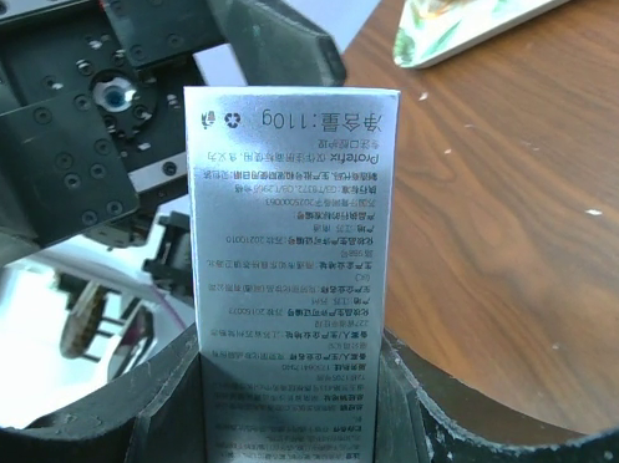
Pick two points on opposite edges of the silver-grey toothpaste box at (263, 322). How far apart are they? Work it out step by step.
Physical size ≈ 4.1 cm
Endpoints: (197, 322), (382, 322)
Apparent size = 382 - 197 = 185 px
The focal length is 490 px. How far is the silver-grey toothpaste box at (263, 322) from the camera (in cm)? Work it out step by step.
Distance = focal length · physical size / apparent size = 490 · 4.1 / 185 = 10.9 cm
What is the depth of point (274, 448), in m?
0.12
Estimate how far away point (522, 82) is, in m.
0.39
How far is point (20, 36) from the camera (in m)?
0.19
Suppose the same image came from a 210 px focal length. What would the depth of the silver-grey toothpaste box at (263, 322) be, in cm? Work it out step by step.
Distance = focal length · physical size / apparent size = 210 · 4.1 / 185 = 4.7 cm
